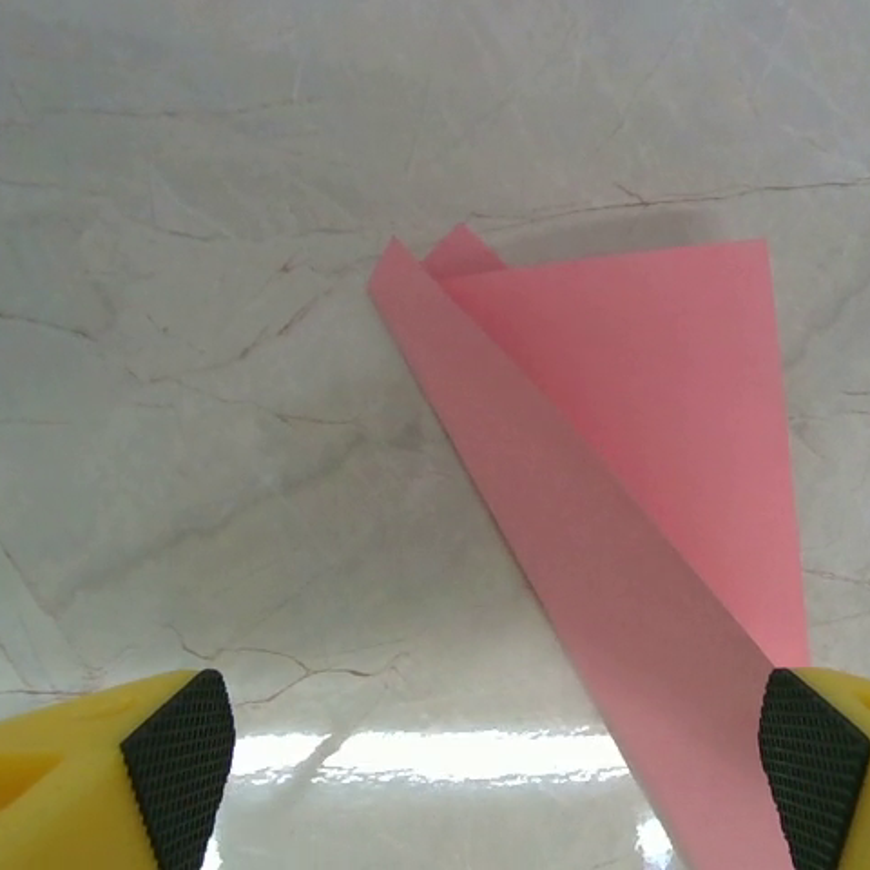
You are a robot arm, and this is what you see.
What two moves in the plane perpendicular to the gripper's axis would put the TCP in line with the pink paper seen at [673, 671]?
It's 4.0cm to the right and 4.1cm down in the gripper's frame.
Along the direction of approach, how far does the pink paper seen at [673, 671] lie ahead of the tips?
Something like 4.8cm.
